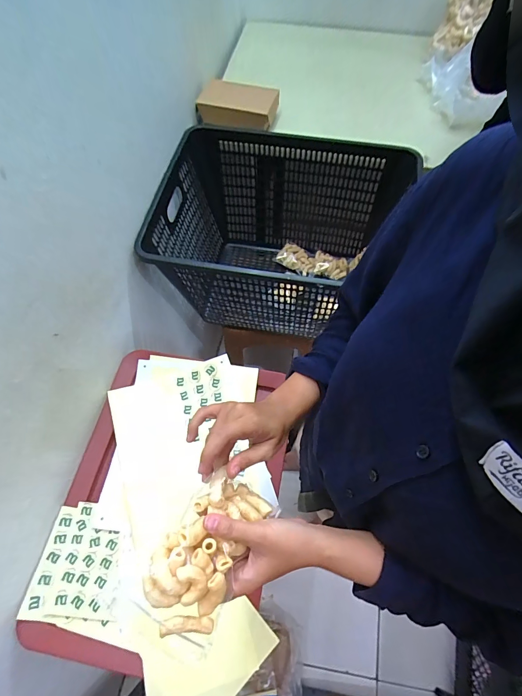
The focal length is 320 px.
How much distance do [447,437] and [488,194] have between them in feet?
0.507

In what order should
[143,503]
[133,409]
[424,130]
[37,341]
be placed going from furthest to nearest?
[424,130] > [133,409] > [143,503] > [37,341]

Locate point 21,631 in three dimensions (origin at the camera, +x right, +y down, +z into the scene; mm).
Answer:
(-373, 446, 478)

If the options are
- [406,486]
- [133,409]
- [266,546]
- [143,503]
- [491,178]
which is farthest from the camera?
[133,409]

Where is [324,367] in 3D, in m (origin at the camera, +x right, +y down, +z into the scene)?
(0.076, 0.026, 0.369)

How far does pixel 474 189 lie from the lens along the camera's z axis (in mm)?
210

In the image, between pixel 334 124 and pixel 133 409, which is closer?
pixel 133 409

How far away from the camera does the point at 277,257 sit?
1.038 meters

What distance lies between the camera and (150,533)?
1.791 ft

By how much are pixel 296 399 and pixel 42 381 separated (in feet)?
1.267

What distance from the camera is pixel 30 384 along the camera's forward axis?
0.466m

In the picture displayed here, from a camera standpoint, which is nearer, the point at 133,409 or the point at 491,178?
the point at 491,178

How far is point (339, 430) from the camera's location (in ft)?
0.983

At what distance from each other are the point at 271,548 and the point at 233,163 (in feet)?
3.027

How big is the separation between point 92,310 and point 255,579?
1.663ft

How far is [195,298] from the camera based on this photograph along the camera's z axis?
817mm

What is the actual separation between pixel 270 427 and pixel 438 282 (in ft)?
0.623

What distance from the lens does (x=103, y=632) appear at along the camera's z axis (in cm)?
47.3

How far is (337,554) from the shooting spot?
0.876ft

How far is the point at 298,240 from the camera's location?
3.466 feet

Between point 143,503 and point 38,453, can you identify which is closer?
point 38,453

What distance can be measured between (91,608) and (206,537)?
41.6 cm

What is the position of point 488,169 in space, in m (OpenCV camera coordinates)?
(0.142, -0.109, 0.205)
